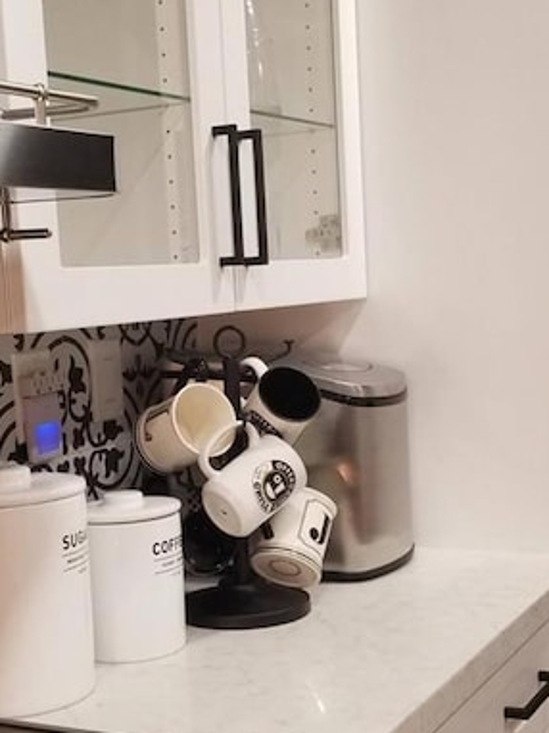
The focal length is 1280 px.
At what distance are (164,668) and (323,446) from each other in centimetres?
47

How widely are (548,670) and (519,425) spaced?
349 millimetres

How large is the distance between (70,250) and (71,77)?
20 cm

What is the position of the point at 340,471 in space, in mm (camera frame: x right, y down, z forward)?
(89, 143, 1752)

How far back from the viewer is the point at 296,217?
1.78 metres

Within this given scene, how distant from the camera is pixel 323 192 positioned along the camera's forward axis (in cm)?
185

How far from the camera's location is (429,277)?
188 cm

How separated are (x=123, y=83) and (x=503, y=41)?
0.63 metres

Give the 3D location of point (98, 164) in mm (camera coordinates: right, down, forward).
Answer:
(-147, -169, 1068)

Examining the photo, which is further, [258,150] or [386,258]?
[386,258]

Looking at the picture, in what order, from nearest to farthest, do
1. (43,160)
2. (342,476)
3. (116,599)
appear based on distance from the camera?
(43,160) < (116,599) < (342,476)

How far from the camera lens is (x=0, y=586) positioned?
1.24 m

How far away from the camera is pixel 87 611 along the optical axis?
4.30 feet

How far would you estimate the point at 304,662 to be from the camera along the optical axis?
1409 millimetres

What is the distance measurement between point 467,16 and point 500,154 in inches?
7.8

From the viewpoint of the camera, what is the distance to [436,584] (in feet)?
5.62

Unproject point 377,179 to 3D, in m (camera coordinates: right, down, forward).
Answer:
(0.15, -0.28, 1.91)

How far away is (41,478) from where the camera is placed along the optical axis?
1.33 metres

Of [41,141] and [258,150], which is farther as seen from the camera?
[258,150]

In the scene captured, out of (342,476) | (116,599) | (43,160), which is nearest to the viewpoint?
(43,160)

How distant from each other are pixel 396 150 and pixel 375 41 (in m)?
0.16

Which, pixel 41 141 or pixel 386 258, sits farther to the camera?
pixel 386 258

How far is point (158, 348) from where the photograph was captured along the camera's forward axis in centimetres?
195
